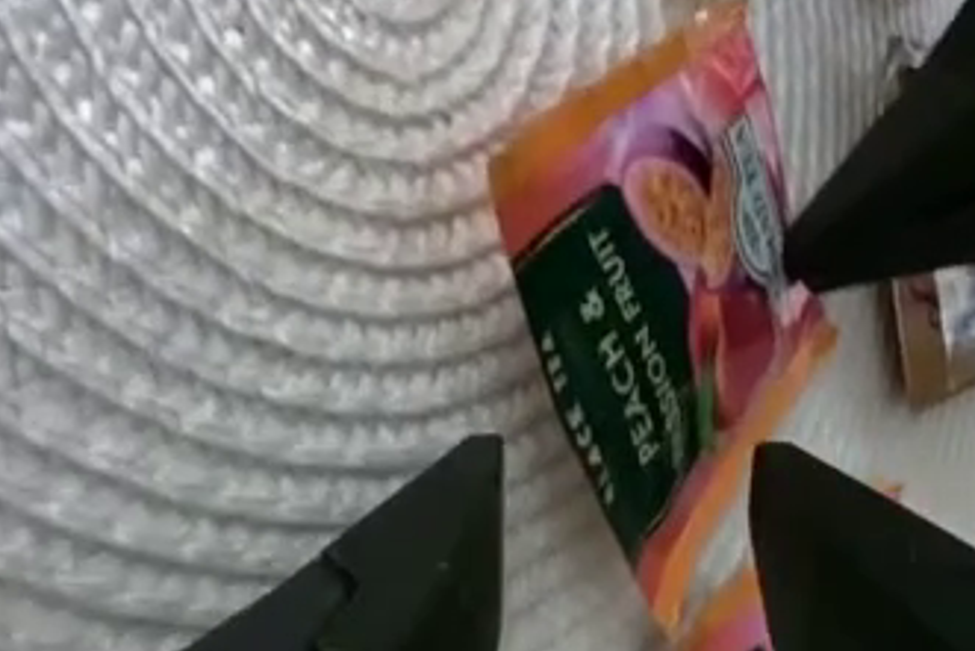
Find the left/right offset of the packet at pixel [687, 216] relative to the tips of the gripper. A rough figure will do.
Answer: 8 millimetres right
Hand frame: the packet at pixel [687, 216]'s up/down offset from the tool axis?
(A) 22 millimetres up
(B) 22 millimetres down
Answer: A
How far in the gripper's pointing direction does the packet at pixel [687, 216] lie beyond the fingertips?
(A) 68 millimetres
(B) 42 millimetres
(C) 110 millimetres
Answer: B
